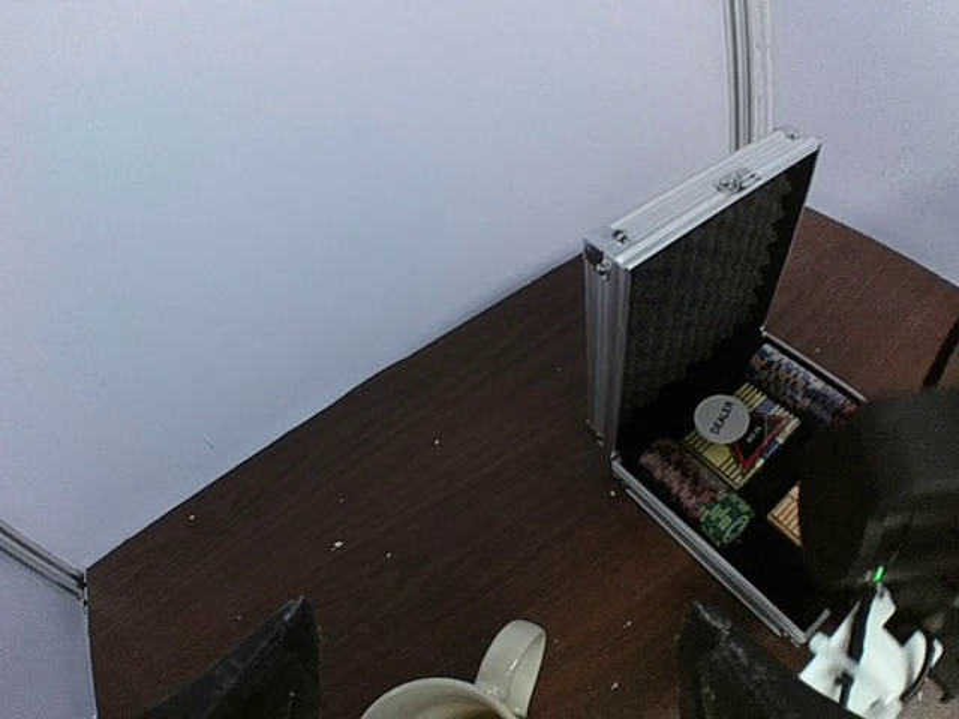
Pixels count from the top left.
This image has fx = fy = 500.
Q: Given the fingertips' 70 centimeters straight-line range, does the white dealer button at (722,418) lie out of range? Write 1 for yes and 0 for no.
A: 0
Q: Please state how far the card box at (749,444) has to travel left/right, up/down and forward/back, in directions relative to the camera, to get to the white dealer button at (722,418). (in centimetres) Positive means right and down and forward.
A: [-2.0, -2.0, 1.2]
